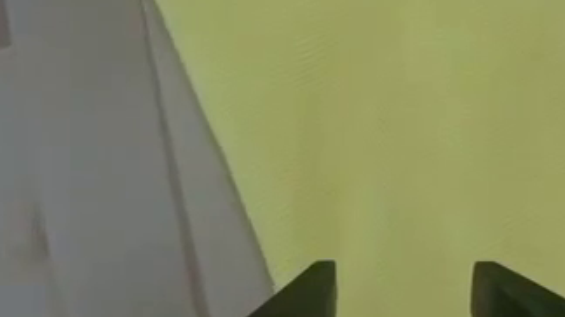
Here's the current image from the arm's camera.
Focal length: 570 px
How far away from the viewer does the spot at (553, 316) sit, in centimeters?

7.4 cm.

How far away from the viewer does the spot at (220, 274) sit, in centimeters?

18.4 cm.

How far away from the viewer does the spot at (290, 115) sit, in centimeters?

19.1 cm.

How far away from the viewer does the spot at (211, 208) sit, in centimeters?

18.8 cm.

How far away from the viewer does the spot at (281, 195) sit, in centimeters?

18.5 cm.

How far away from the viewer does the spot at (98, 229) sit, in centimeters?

18.7 cm.

